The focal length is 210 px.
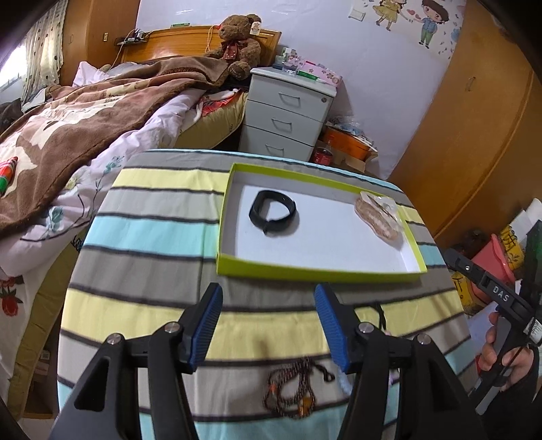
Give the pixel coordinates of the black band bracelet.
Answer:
[273, 212]

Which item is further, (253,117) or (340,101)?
(340,101)

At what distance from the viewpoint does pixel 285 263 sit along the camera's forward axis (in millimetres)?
223

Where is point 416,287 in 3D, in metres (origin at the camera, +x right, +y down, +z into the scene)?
(0.222, 0.082, 0.246)

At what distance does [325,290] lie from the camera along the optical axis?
0.11 m

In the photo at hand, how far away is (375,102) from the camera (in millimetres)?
1023

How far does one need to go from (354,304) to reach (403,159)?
136.2cm

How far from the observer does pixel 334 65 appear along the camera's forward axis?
0.94 m

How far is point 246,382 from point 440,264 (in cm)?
38.8

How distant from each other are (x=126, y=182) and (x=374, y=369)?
0.33 m

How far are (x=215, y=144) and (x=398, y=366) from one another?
0.94 m

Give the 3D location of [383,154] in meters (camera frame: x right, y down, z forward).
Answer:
(0.826, -0.563, 1.246)

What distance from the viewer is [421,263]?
238 millimetres

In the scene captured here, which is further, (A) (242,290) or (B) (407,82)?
(B) (407,82)

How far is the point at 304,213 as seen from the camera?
11.04 inches

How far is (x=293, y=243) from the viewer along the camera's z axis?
24.3 centimetres

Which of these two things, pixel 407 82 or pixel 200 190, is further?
pixel 407 82

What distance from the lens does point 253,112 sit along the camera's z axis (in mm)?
901

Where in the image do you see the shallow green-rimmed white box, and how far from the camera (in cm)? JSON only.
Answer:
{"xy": [305, 271], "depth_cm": 19.1}
